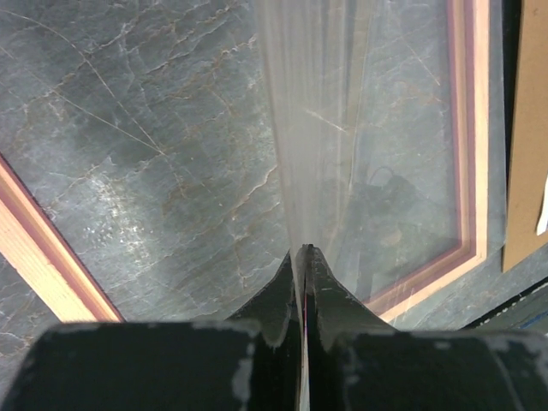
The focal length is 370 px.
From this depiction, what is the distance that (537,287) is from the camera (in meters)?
0.473

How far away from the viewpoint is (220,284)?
280mm

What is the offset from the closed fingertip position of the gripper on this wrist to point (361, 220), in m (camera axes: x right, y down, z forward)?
(0.062, -0.006, 0.159)

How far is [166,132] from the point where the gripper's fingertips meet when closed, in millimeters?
124

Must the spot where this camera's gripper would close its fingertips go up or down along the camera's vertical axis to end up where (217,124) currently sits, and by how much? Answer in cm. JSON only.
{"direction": "up", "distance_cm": 6.9}

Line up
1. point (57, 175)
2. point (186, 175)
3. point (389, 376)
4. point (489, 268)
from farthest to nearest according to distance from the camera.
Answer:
point (489, 268) → point (186, 175) → point (57, 175) → point (389, 376)

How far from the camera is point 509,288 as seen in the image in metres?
0.447

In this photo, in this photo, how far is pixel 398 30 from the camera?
0.830ft

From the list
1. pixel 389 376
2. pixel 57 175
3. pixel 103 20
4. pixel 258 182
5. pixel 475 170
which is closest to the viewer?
pixel 389 376

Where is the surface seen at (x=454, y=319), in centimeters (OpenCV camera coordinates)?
(21.6, 13.7, 42.3)

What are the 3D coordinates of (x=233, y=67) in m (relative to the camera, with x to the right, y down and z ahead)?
(-0.024, -0.082, 0.224)

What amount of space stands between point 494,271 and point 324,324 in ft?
1.414

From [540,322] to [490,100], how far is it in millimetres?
392

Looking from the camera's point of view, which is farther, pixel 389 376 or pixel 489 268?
pixel 489 268

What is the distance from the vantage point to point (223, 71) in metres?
0.223

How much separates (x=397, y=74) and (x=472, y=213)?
16.3cm

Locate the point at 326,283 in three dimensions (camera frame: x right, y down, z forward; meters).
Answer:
(0.014, 0.021, 0.100)

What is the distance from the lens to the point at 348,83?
25.4 cm

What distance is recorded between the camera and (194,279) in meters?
0.270

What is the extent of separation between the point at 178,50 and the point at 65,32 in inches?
2.08

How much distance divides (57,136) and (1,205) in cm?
4.6

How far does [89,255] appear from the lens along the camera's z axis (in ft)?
0.776

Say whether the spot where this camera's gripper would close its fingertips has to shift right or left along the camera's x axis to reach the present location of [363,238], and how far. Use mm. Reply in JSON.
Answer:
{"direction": "right", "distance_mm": 65}

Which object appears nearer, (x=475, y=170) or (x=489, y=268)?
(x=475, y=170)

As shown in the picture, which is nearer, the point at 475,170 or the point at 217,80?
the point at 217,80

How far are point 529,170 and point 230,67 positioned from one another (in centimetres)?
31.8

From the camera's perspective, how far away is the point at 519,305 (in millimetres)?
469
